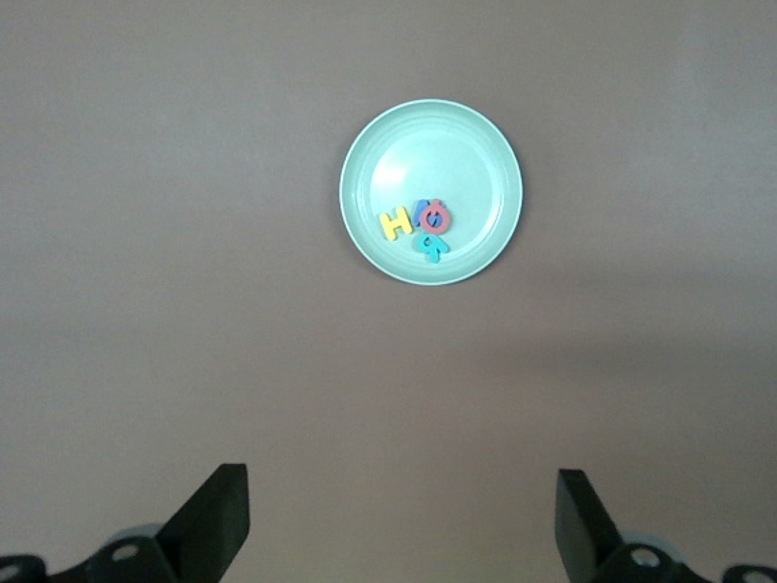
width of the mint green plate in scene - 20.0 centimetres
